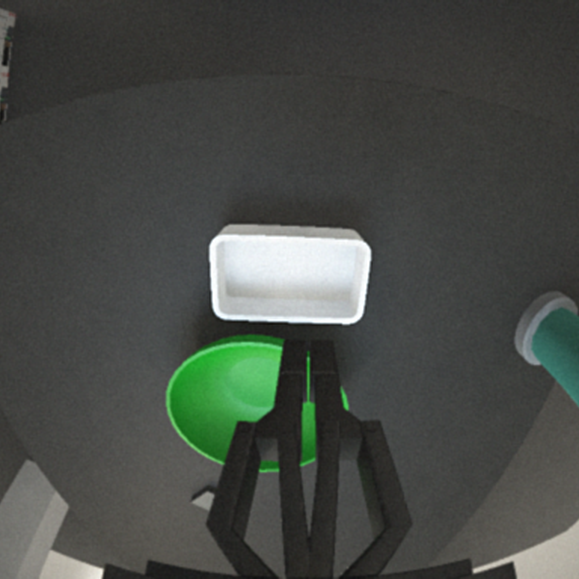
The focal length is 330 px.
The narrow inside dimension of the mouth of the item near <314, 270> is 6.0 cm.
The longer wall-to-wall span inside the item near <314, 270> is 11.0 cm.
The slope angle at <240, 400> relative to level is 4°.
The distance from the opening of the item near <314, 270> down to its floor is 3.4 cm.
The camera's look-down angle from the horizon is 67°.
